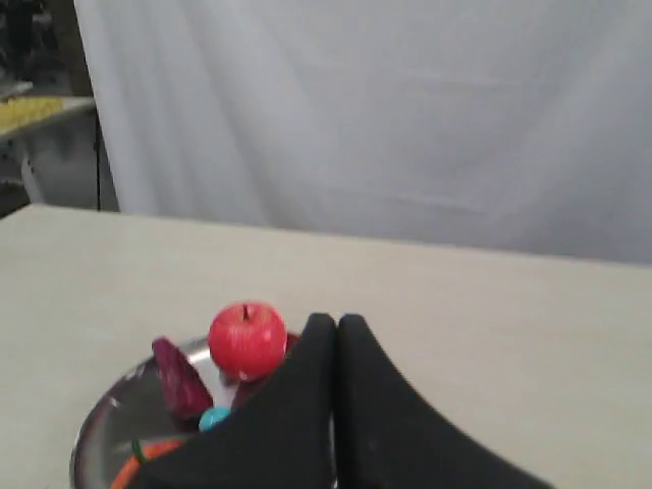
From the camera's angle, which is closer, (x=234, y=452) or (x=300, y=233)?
(x=234, y=452)

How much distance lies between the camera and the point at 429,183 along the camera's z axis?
106.0 cm

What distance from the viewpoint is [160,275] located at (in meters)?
0.74

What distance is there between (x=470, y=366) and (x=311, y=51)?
698 mm

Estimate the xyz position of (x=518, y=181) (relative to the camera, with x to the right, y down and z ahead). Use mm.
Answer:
(383, -83, 1001)

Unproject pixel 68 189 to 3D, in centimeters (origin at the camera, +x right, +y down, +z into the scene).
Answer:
(-136.7, -17.9, 270.2)

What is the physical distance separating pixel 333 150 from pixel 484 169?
1.027 feet

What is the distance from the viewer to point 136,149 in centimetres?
115.4

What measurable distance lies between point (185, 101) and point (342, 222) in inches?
17.18

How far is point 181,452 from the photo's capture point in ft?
0.20

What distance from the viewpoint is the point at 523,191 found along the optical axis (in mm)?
1006

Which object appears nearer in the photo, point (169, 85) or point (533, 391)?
point (533, 391)

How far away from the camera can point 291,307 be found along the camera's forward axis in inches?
25.25

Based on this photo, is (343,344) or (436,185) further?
(436,185)

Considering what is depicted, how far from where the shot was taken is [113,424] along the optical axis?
48.3 cm

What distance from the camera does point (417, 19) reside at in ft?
3.02

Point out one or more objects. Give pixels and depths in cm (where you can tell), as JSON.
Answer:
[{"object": "bone", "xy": [214, 417]}, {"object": "plate", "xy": [100, 436], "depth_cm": 47.0}]

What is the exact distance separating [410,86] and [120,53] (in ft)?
1.98
